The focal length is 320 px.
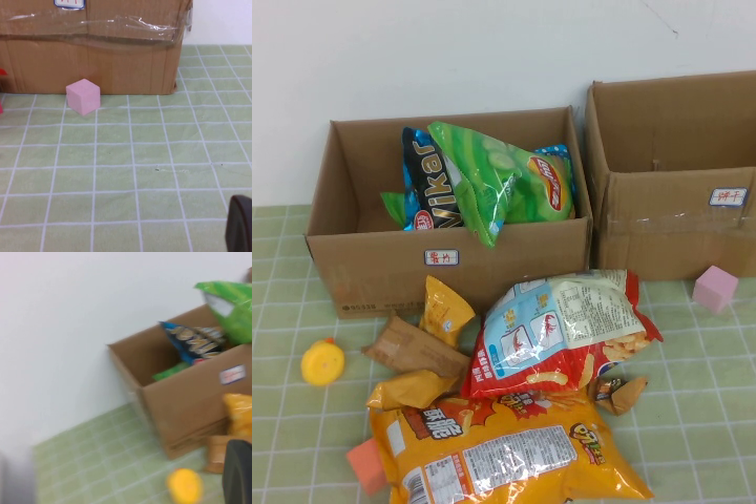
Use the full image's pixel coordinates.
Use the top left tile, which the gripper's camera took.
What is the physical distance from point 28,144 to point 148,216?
18.9 centimetres

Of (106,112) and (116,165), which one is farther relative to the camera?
(106,112)

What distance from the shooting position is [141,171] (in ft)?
1.286

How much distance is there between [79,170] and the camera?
39.2 cm

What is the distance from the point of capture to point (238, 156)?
41.7cm

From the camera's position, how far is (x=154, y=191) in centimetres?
37.0

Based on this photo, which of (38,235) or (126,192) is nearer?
(38,235)

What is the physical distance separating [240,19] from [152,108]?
0.965 feet

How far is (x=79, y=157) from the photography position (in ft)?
1.344

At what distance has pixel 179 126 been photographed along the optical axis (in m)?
0.460

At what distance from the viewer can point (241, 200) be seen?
10.8 cm

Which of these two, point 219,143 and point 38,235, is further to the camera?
point 219,143

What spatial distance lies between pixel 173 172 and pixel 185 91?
183 mm

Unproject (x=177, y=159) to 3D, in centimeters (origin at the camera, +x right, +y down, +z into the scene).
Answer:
(6.6, 4.4, 40.9)

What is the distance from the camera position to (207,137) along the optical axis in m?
0.443

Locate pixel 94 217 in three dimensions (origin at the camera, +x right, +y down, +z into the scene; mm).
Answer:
(-34, 99, 342)

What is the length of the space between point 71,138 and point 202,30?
0.373 m
